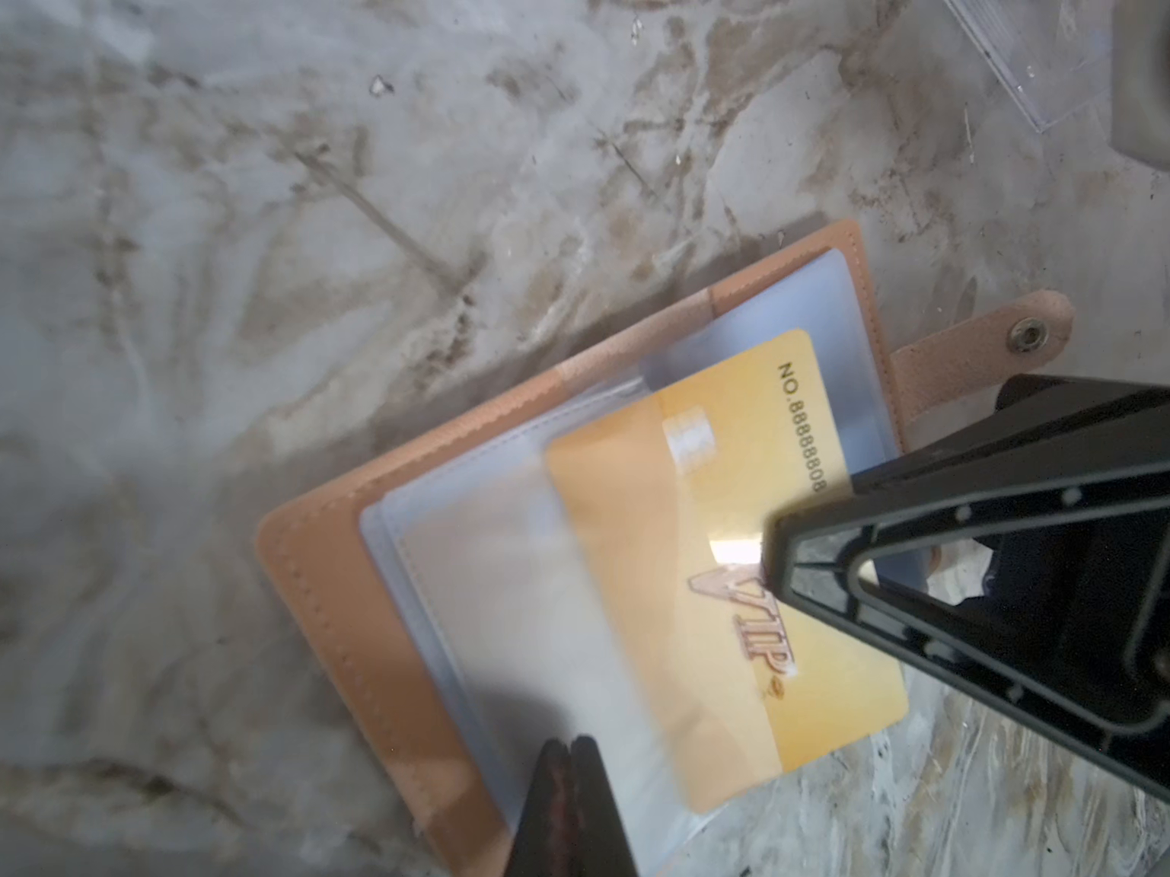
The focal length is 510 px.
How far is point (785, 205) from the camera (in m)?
0.140
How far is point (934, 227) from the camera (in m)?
0.172
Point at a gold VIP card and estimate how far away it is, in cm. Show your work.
Location: (676, 477)
Opposite edges: (671, 386), (820, 755)
Span in pixels = sqrt((820 - 671)^2 + (755 - 386)^2) = 398 px
True span: about 7.9 cm
Depth = focal length * true span / span in pixels = 510 * 7.9 / 398 = 10.1 cm
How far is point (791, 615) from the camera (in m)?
0.104
